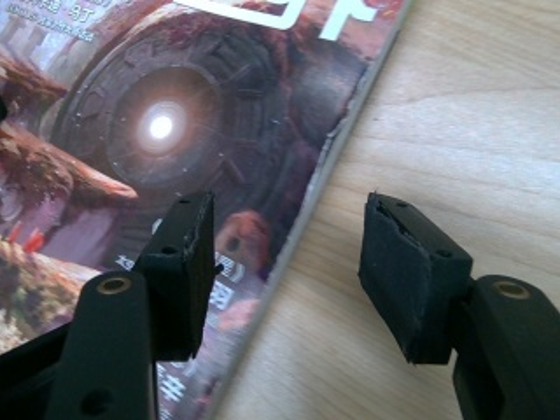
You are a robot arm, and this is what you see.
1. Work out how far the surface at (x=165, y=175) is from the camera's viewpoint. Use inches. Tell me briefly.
I'd estimate 5.4 inches.
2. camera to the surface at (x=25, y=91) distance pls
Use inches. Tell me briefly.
Approximately 6.4 inches.
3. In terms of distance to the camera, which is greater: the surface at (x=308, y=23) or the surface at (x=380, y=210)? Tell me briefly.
the surface at (x=308, y=23)
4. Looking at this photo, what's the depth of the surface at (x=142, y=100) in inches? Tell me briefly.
Looks like 5.7 inches.
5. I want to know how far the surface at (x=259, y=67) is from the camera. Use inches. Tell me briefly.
Maybe 5.2 inches.
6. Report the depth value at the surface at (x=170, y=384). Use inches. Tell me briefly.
The surface at (x=170, y=384) sits about 4.8 inches away.
